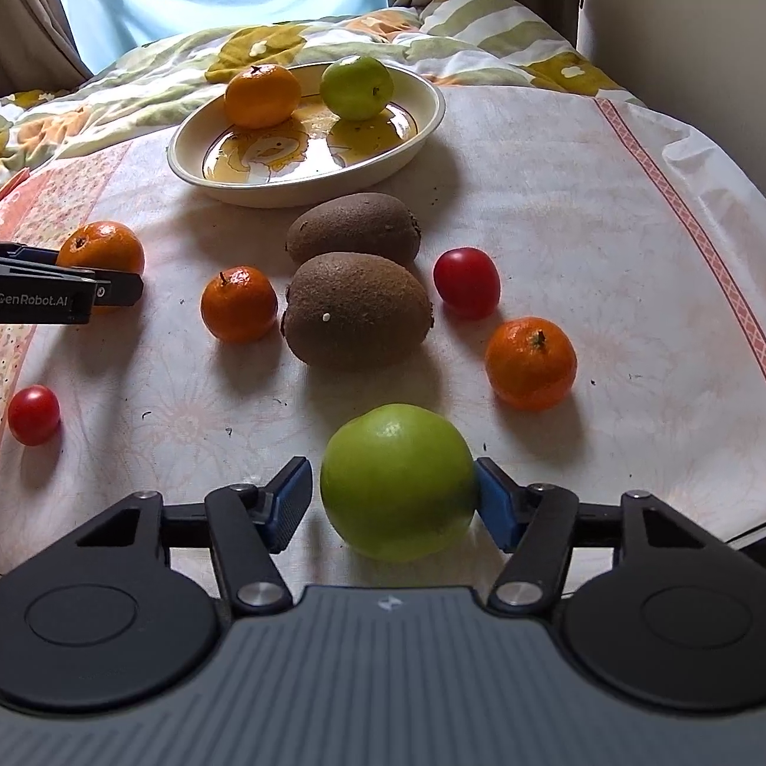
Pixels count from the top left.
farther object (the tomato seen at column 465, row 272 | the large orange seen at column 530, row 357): tomato
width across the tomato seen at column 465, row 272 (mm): 29
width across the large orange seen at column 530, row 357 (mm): 38
